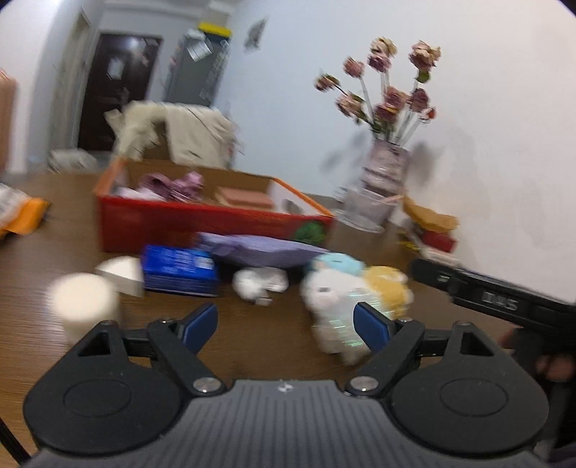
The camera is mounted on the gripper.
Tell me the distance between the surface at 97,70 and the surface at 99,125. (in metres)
0.94 metres
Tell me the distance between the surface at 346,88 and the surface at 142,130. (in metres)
0.88 metres
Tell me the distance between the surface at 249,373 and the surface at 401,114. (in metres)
0.84 metres
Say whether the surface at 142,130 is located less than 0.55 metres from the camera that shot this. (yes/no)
No
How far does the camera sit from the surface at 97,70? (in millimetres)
2796 millimetres
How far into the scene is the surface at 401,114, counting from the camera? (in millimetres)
733 millimetres
